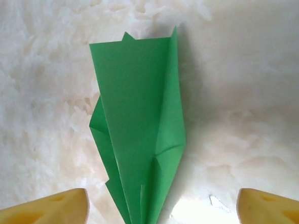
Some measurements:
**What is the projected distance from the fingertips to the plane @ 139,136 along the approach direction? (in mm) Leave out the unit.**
70

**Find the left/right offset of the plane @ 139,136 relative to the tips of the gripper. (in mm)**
18 to the left

